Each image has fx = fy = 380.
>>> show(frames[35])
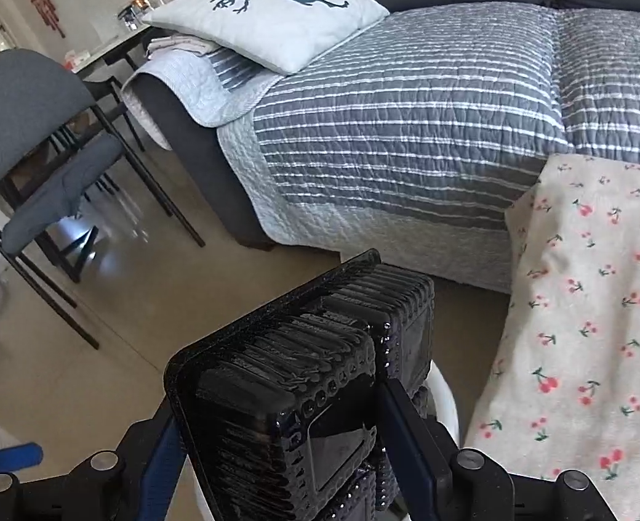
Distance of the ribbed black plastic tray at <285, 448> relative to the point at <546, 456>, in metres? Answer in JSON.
{"estimate_m": 0.162}
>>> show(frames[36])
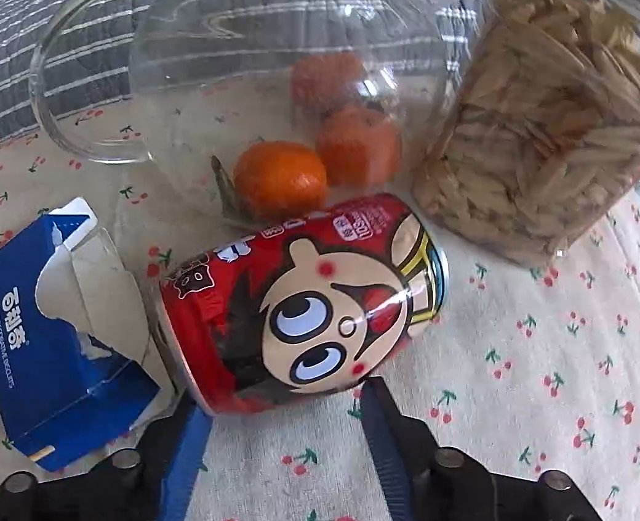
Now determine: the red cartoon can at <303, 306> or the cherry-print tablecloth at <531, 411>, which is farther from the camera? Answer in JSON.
{"estimate": "cherry-print tablecloth"}
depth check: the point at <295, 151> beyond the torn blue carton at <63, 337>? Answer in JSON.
{"estimate": true}
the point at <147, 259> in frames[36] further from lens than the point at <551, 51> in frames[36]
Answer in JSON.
{"estimate": true}
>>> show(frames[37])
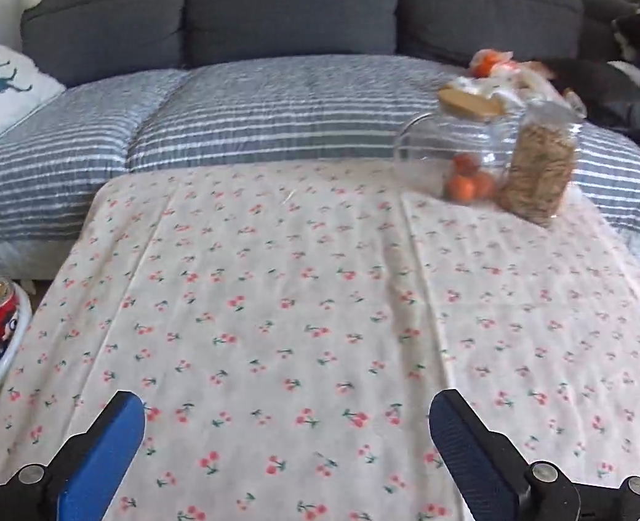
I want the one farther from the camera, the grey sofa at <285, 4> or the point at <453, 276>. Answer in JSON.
{"estimate": "grey sofa at <285, 4>"}
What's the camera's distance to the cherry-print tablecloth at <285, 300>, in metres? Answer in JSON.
{"estimate_m": 0.348}
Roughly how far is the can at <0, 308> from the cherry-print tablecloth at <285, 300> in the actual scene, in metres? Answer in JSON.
{"estimate_m": 0.308}
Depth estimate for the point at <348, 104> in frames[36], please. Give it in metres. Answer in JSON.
{"estimate_m": 0.130}
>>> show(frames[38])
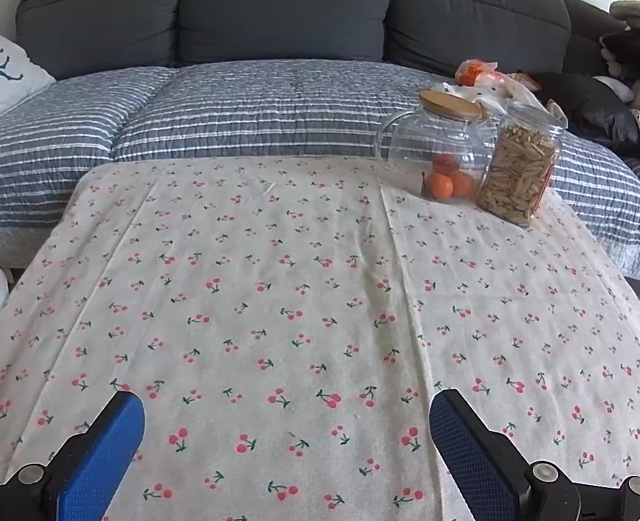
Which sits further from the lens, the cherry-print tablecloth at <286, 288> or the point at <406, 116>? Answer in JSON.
{"estimate": "point at <406, 116>"}
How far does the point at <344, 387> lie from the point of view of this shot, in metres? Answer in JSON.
{"estimate_m": 0.268}
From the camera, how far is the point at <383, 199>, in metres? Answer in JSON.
{"estimate_m": 0.470}
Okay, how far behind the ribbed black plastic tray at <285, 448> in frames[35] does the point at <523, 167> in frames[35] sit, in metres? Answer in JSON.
{"estimate_m": 0.272}
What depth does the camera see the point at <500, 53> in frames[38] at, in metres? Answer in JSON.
{"estimate_m": 0.887}
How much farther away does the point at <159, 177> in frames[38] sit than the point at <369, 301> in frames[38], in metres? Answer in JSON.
{"estimate_m": 0.148}
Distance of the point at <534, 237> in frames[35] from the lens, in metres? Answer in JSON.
{"estimate_m": 0.271}
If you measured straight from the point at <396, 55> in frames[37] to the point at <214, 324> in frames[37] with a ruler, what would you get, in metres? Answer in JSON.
{"estimate_m": 0.872}
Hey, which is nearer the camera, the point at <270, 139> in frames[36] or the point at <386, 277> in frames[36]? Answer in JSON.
{"estimate": "point at <386, 277> in frames[36]"}
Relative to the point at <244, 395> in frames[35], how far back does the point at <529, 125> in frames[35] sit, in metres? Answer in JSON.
{"estimate_m": 0.246}
